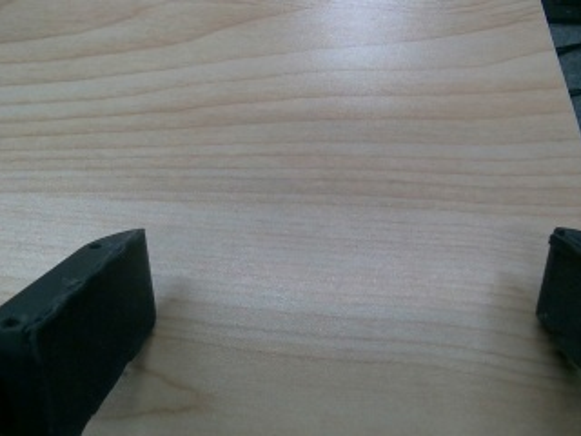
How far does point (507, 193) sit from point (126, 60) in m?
0.130

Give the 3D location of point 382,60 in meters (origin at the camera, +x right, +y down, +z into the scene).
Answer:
(0.031, -0.053, 0.132)

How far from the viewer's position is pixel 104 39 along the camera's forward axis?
14.4 centimetres

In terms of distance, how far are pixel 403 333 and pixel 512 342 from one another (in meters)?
0.025

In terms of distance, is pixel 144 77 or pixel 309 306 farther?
pixel 144 77

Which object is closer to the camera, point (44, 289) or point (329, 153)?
point (44, 289)

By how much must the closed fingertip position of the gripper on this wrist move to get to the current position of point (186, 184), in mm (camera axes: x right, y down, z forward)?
(-45, -16, 3)

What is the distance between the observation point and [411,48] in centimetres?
13.4

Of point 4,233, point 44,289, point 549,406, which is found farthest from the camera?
point 4,233

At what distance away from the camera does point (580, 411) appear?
82 mm

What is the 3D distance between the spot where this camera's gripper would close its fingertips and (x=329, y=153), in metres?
0.026

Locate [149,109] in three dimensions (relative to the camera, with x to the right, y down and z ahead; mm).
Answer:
(-44, -34, 128)

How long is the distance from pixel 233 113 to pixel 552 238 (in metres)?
0.093

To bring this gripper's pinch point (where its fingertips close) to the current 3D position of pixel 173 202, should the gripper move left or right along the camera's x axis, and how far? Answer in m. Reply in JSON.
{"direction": "left", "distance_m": 0.047}

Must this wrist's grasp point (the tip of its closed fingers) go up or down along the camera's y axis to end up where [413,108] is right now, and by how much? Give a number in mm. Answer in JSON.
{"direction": "up", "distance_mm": 41}

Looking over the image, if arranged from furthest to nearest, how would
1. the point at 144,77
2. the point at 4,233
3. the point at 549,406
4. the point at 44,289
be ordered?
the point at 144,77, the point at 4,233, the point at 549,406, the point at 44,289

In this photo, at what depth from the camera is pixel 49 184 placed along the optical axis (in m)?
0.117

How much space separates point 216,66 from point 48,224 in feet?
0.234

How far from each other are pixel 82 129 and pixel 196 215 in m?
0.050

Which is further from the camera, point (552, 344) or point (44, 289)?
point (552, 344)

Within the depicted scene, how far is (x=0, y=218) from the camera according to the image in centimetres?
11.3

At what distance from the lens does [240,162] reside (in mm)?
116

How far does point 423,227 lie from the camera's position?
10.4 centimetres

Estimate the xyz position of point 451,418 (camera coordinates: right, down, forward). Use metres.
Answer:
(0.035, 0.044, 0.084)

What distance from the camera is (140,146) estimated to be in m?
0.121

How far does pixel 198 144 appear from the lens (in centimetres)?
12.0

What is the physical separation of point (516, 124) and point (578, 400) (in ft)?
0.252
